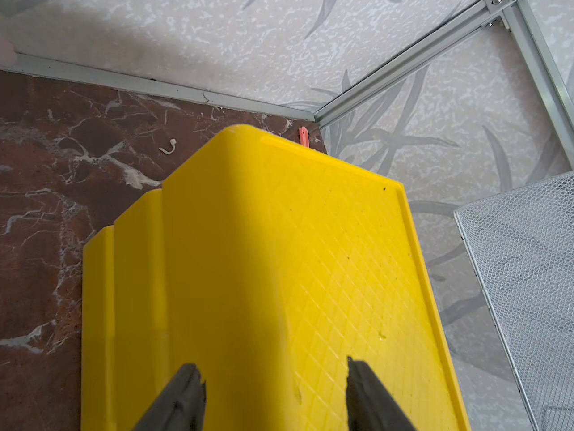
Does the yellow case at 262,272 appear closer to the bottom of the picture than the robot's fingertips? no
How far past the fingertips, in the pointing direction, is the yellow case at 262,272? around 1.1 in
